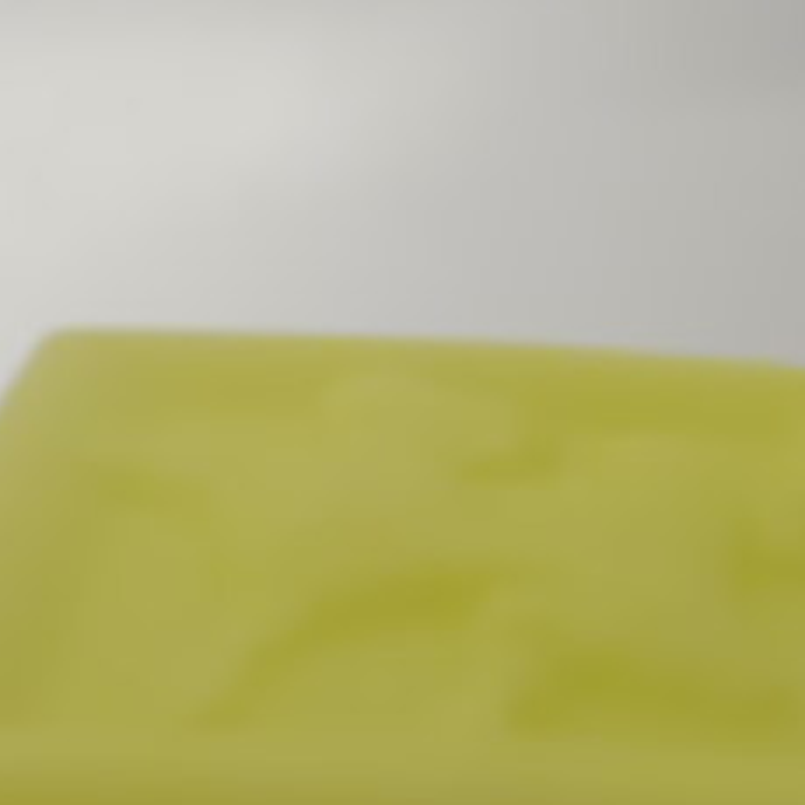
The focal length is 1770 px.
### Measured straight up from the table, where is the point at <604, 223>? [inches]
0.0 inches.

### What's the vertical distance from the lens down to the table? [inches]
11.4 inches.

